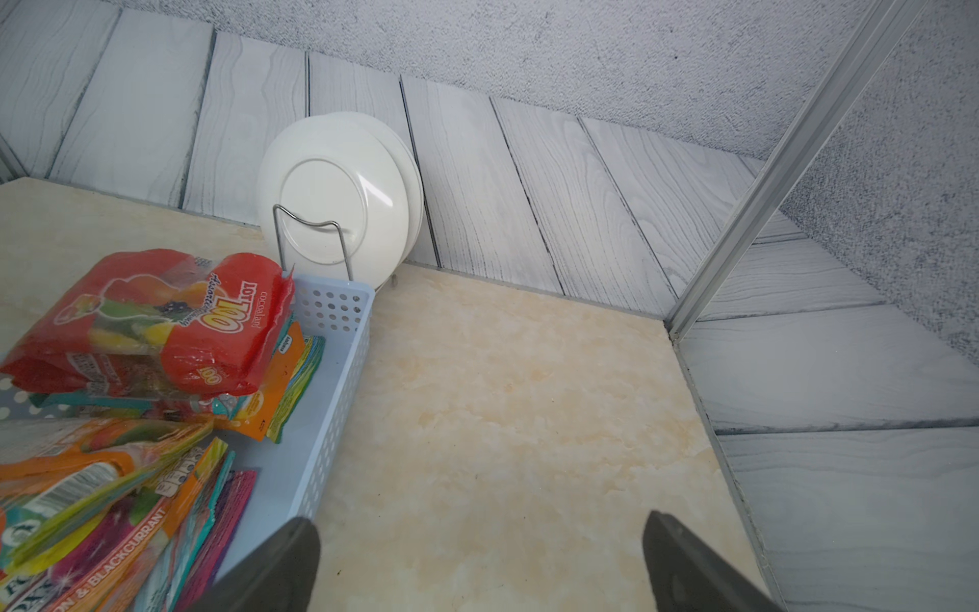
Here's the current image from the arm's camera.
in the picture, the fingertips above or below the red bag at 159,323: below
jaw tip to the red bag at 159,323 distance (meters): 0.300
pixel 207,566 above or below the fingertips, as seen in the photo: below
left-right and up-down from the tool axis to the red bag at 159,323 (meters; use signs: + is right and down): (-0.247, 0.026)
